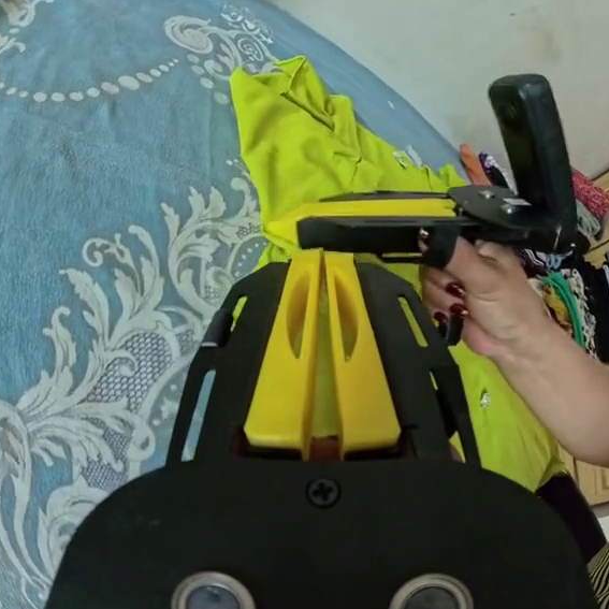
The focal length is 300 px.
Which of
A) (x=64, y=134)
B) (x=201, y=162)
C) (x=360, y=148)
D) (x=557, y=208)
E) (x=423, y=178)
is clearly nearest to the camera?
(x=557, y=208)

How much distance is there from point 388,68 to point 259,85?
675 millimetres

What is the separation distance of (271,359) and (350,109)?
476 millimetres

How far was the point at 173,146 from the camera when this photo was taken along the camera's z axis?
0.229 meters

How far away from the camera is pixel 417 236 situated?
5.85 inches

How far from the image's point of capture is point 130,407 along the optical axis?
15.4cm

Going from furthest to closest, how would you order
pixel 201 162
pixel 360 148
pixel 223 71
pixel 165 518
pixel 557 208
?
pixel 360 148
pixel 223 71
pixel 201 162
pixel 557 208
pixel 165 518

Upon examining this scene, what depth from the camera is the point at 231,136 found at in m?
0.278

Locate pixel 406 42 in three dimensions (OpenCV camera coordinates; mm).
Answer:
(287, -742, 621)

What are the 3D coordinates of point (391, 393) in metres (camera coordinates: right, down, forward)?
(0.022, 0.023, 0.073)

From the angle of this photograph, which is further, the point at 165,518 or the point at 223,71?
the point at 223,71

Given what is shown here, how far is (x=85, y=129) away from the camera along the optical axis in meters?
0.178

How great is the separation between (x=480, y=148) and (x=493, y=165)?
197 mm

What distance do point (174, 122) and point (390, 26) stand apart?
29.94 inches

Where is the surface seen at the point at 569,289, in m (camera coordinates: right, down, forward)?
(0.833, -0.020, 0.725)

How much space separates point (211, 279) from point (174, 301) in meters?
0.034

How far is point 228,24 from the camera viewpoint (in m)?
0.356

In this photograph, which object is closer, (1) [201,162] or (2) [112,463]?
(2) [112,463]

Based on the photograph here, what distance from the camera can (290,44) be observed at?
45.1cm

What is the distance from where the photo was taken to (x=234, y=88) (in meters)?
0.287

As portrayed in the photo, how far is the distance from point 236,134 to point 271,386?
294 millimetres

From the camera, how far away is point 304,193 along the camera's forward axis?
0.291 m

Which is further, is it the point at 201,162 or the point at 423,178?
the point at 423,178
